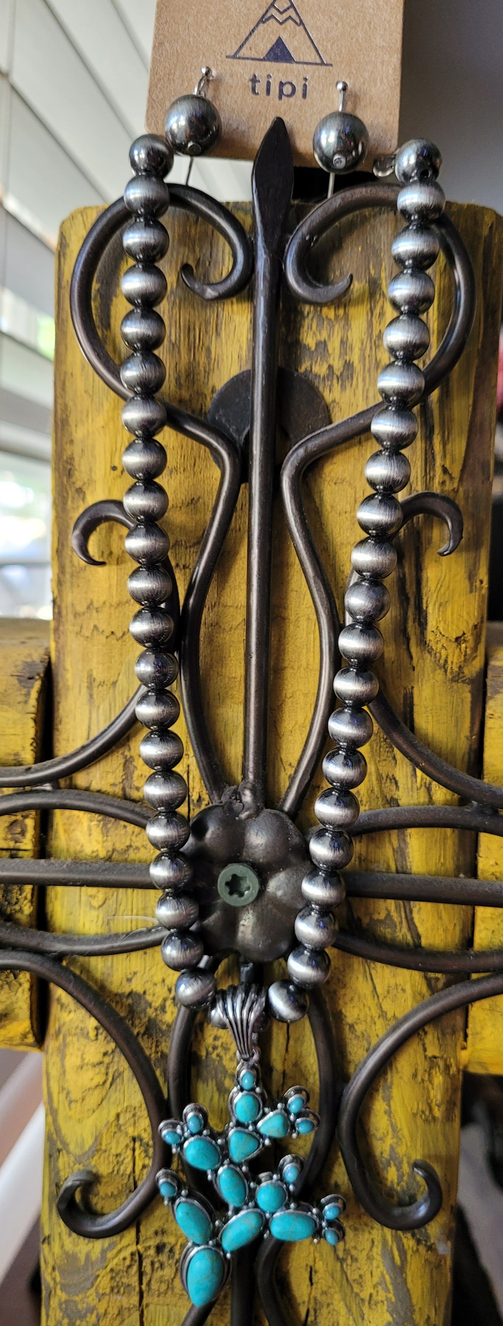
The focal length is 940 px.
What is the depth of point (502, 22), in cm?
31.1
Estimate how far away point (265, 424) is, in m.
0.22
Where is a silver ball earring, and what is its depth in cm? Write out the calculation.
Pixel: (340, 141)
Edge pixels: (329, 196), (345, 83)
Apparent size = sqrt((345 - 329)^2 + (196 - 83)^2) = 114 px
Physical size ≈ 2.5 cm
Depth = focal length * physical size / apparent size = 940 * 2.5 / 114 = 20.6 cm
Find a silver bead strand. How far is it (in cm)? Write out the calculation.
Pixel: (370, 570)
Edge pixels: (297, 1015), (430, 146)
Apparent size = sqrt((430 - 297)^2 + (1015 - 146)^2) = 879 px
Physical size ≈ 19.4 cm
Depth = focal length * physical size / apparent size = 940 * 19.4 / 879 = 20.7 cm
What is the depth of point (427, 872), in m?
0.23
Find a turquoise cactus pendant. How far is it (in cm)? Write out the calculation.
Pixel: (234, 1159)
Edge pixels: (215, 1297), (252, 987)
Apparent size = sqrt((252 - 215)^2 + (1297 - 987)^2) = 312 px
Physical size ≈ 7.4 cm
Depth = focal length * physical size / apparent size = 940 * 7.4 / 312 = 22.3 cm
